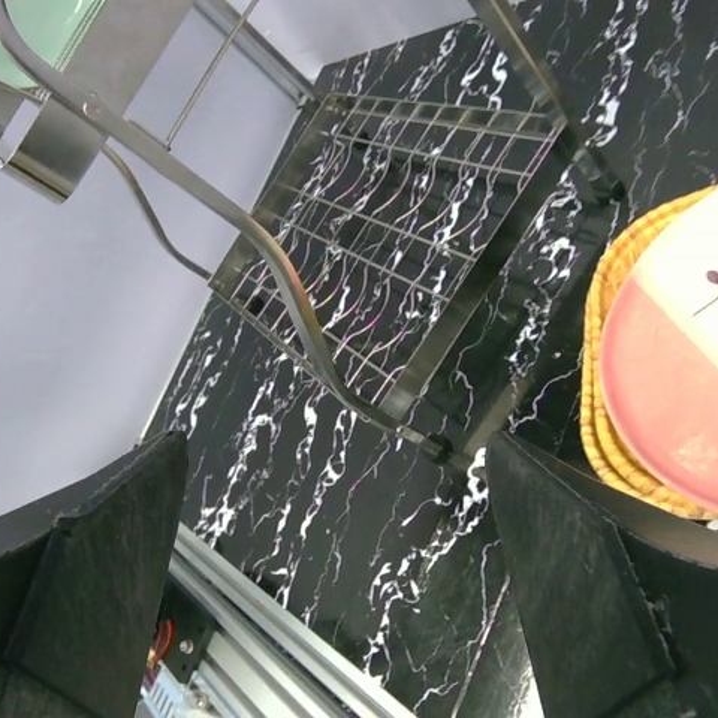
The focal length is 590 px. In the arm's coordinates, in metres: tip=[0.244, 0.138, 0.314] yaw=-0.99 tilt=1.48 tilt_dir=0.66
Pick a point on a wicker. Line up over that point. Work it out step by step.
Wicker: at (617, 467)
Where the gripper would land: (673, 610)
Gap right in the image ≈ 0.006 m, after correcting for the viewing angle (in raw pixels, the point is left of the landing spot)
Gap up in the image ≈ 0.069 m
Image right, in the arm's axes = (cos(yaw), sin(yaw)) = (cos(-0.99), sin(-0.99)) = (0.549, -0.836)
Image up, in the arm's axes = (-sin(yaw), cos(yaw)) = (0.836, 0.549)
Move = gap right × image right + gap up × image up = 0.006 × (0.549, -0.836) + 0.069 × (0.836, 0.549) = (0.061, 0.033) m
Target = tip + move = (0.244, 0.138) + (0.061, 0.033) = (0.305, 0.171) m
Distance to move = √(0.061² + 0.033²) = 0.069 m
Already lined up (within 0.02 m)? 0.069 ≥ 0.02, so no
